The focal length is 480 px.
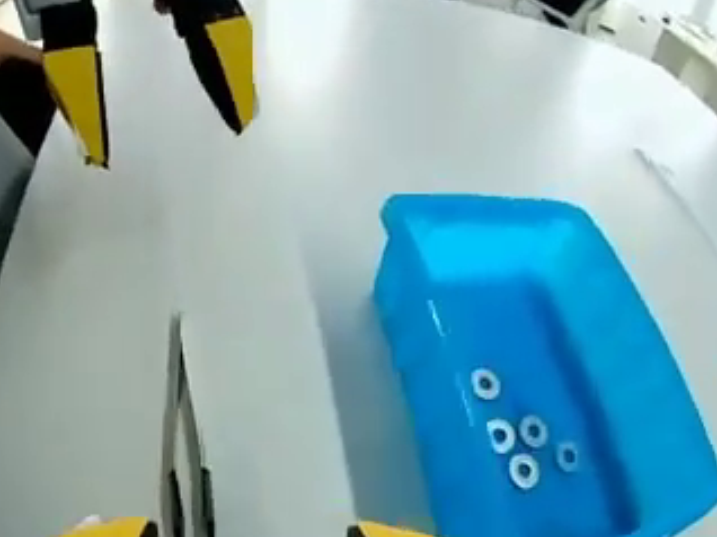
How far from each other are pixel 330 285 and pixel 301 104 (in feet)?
0.612

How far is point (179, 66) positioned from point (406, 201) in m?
0.296

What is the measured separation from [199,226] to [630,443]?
24.9cm

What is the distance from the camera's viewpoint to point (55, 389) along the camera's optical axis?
165mm

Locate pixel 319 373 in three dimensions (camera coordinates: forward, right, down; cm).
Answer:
(20.1, -1.6, 4.5)

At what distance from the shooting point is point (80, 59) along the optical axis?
0.470 feet

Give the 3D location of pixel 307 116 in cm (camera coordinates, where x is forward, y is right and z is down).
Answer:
(34.9, -3.5, -11.6)

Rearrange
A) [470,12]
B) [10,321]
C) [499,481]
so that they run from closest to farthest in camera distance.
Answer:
1. [499,481]
2. [10,321]
3. [470,12]

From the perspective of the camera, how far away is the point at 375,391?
0.201 metres

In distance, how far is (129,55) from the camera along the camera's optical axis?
1.293ft

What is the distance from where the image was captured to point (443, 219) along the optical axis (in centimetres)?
21.6

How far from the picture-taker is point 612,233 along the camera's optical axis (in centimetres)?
33.3

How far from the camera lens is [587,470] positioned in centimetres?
19.0

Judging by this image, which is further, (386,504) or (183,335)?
(183,335)

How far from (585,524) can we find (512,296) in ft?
0.410

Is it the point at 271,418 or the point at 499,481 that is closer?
the point at 499,481

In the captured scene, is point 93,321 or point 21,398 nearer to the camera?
point 21,398

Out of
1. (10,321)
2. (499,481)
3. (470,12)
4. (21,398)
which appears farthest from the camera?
(470,12)

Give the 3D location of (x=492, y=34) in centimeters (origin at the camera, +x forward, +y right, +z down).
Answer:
(63.2, 21.2, -34.3)

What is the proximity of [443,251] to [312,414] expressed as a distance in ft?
0.327

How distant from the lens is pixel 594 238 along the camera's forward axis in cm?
23.0

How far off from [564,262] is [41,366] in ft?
0.873

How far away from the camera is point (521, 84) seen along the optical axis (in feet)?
1.656
